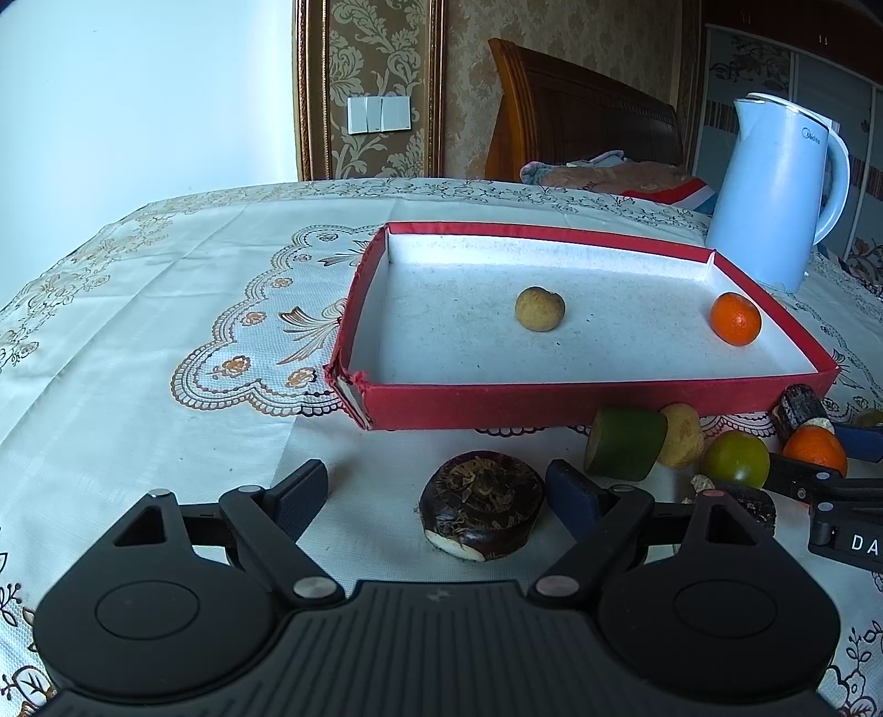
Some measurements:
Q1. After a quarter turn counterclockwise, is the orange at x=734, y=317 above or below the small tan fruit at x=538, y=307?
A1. above

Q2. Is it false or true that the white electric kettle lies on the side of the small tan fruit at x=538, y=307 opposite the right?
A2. false

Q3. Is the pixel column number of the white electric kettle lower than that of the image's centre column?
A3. no

